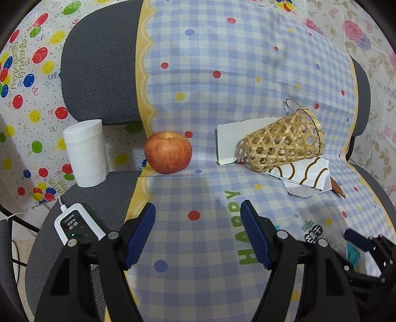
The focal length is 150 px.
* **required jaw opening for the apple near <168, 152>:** 3 in
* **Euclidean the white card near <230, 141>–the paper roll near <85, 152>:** 10 in
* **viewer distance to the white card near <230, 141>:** 11 in
